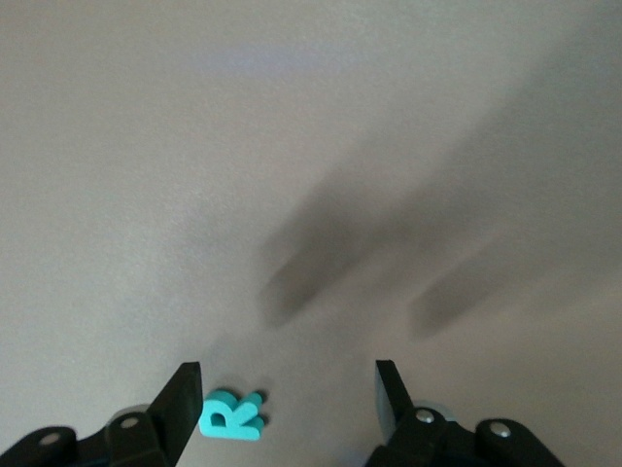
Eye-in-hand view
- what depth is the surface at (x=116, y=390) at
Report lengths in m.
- 0.215 meters
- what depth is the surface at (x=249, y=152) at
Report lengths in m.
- 0.164 meters
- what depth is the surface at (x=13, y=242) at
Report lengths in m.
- 0.192 meters
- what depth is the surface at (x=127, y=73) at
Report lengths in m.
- 0.160 meters
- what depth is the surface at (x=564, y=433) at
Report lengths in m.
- 0.189 meters
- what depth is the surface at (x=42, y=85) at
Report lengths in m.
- 0.165 meters
